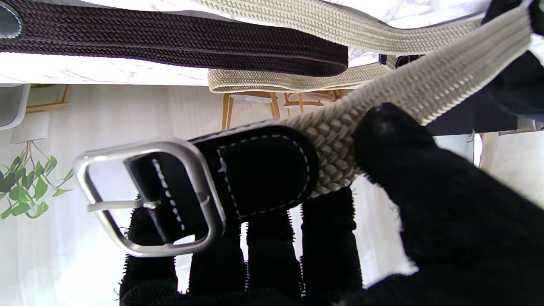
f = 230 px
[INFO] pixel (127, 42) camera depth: 9 in
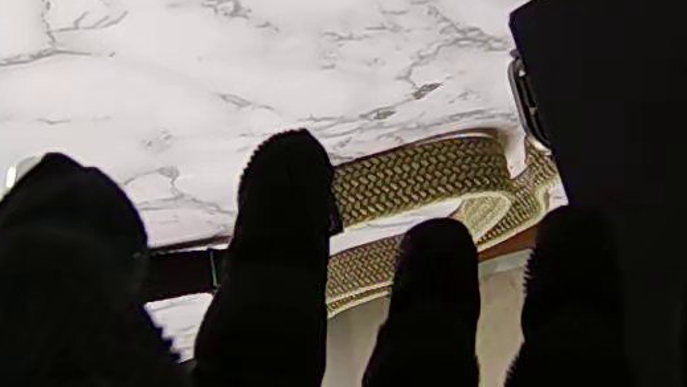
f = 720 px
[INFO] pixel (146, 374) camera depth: 3 in
